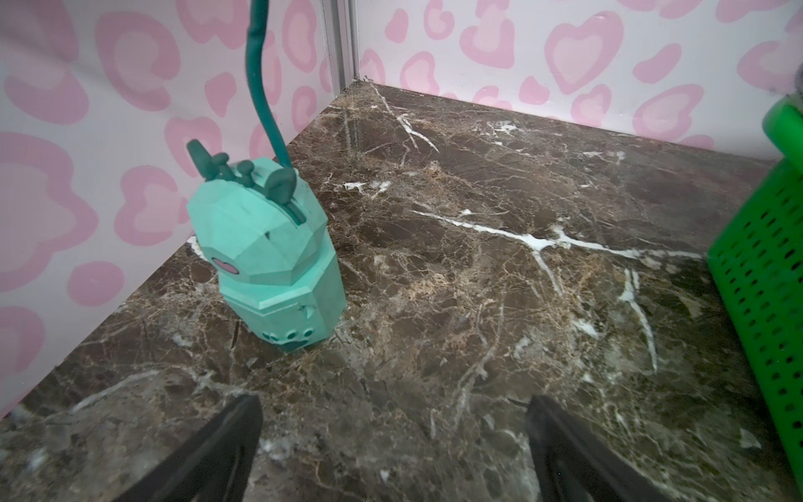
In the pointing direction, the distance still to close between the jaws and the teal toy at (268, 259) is 0.038 metres.
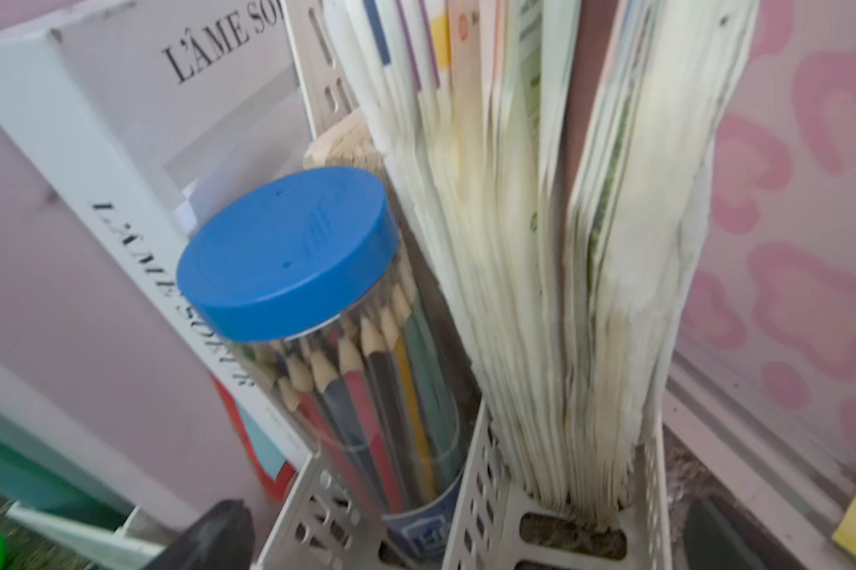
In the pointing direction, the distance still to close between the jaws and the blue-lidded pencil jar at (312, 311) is 0.044 metres.
